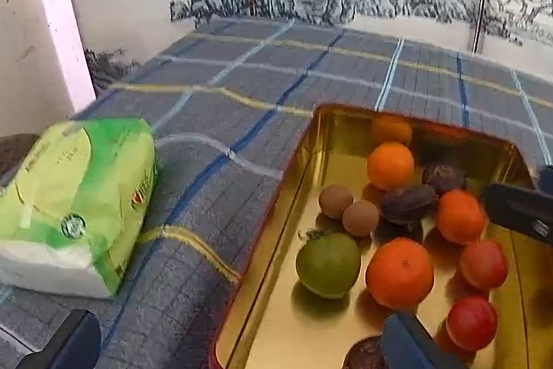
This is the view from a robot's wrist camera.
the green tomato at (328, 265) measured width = 4 cm.
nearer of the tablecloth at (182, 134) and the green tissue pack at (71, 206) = The green tissue pack.
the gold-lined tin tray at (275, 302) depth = 22 cm.
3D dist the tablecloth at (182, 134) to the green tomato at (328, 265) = 20 cm.
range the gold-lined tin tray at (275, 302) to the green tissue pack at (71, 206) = 14 cm.
